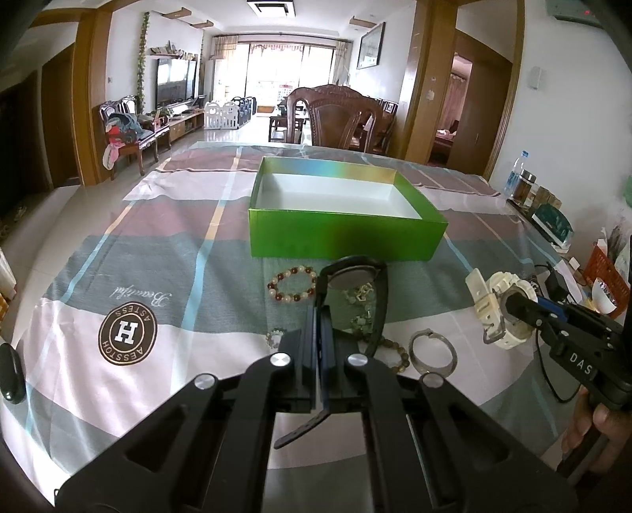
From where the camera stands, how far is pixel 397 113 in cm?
219.5

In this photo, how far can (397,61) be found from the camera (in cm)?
224.1

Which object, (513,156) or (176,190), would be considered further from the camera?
(513,156)

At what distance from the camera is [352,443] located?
5.96 inches

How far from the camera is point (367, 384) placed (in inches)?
2.51

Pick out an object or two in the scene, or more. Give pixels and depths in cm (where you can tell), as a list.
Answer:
- plaid cloth (126, 331): 19.0 cm
- silver ring bangle (432, 351)
- black watch (355, 276): 13.2 cm
- wooden chair (339, 118): 99.5 cm
- small ring (274, 336)
- red-and-white bead bracelet (292, 284)

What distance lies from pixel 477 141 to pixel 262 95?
472.0 centimetres

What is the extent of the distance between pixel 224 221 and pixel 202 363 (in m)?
0.24

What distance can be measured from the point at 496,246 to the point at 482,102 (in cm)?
319.0

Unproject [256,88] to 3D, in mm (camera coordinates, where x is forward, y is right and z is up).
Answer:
(4681, -1420, 3812)

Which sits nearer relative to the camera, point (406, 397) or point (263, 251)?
point (406, 397)

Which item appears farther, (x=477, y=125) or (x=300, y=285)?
(x=477, y=125)

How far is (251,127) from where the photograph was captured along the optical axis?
4278 millimetres

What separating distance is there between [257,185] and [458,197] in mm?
573

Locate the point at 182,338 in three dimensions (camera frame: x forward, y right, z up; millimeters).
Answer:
(204, -134, -88)

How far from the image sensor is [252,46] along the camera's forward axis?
4.00 meters

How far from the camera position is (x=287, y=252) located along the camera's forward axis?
12.32 inches

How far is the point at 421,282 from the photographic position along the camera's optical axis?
318mm
